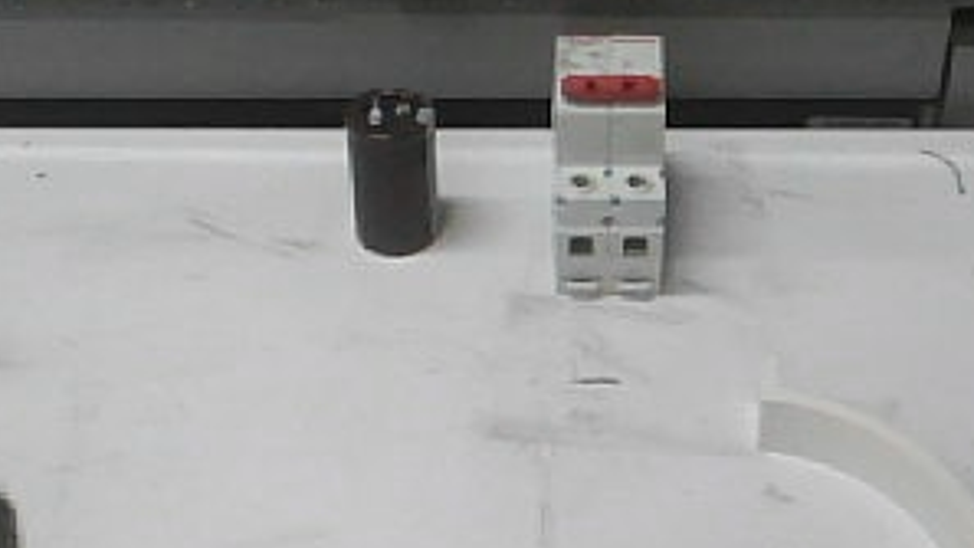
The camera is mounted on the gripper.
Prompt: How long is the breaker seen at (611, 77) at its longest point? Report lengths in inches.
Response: 3.2 in.

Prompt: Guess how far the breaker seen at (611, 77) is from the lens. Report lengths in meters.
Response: 0.507 m.

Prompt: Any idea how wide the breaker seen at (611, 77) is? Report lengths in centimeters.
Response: 3.4 cm.

